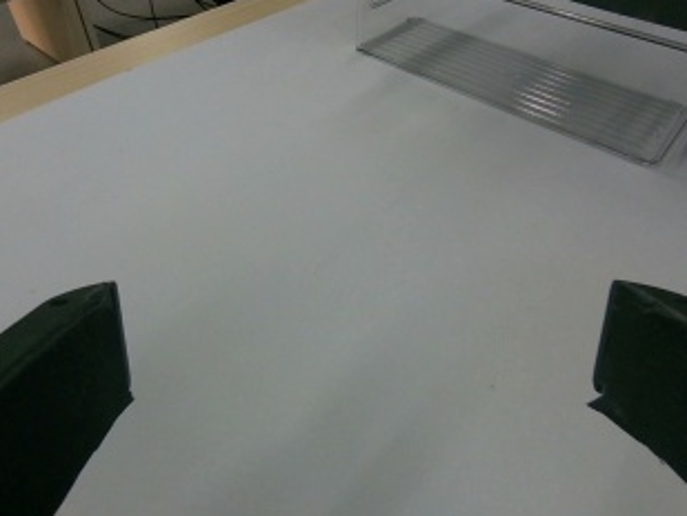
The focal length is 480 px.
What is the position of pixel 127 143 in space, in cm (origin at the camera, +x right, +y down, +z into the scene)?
(-14.6, -7.7, 31.9)

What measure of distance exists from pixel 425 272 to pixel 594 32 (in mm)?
234

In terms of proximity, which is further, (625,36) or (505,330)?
(625,36)

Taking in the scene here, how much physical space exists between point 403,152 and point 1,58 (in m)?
1.929

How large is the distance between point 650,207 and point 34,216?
366 millimetres

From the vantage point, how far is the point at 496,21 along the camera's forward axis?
1.367 ft

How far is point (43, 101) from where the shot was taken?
37.9cm

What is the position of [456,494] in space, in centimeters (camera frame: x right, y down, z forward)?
(4.3, 9.0, 18.3)

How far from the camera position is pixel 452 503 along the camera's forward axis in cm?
18.1

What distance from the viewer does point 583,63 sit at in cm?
38.7

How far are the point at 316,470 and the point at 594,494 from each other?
0.107 metres

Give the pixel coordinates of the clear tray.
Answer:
[565,72]

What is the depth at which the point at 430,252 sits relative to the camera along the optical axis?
0.268 m

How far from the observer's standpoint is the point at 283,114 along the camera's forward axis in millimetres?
352

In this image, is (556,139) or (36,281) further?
(556,139)

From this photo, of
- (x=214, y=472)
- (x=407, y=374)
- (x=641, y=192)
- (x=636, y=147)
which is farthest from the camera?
(x=636, y=147)

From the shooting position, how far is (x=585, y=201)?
0.304 m

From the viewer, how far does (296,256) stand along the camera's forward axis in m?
0.259
